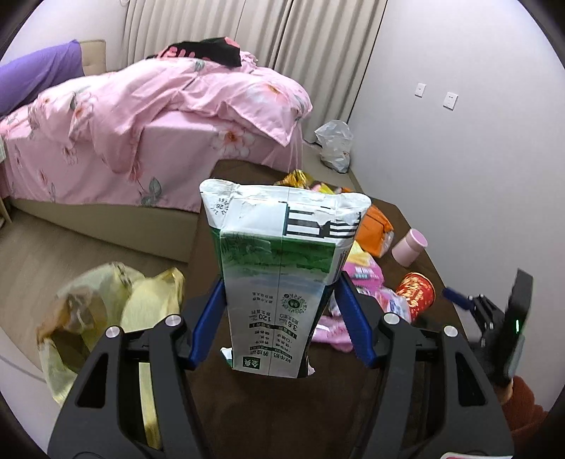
### distance the yellow trash bag seen at (106, 318) and the brown table seen at (254, 406)
(Unit: m)
0.209

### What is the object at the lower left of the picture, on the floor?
A pale yellow plastic bag

### The yellow trash bag seen at (106, 318) is further than the brown table seen at (254, 406) by how much? (Unit: m)
0.036

### Which of these two is further from the camera: the pink bed seen at (151, 126), pixel (211, 55)?
pixel (211, 55)

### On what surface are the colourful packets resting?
The packets are resting on a dark brown table.

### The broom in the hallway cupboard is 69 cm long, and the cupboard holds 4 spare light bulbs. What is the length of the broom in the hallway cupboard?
The broom in the hallway cupboard is 69 cm long.

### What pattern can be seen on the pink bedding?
The pink bedding has a floral pattern.

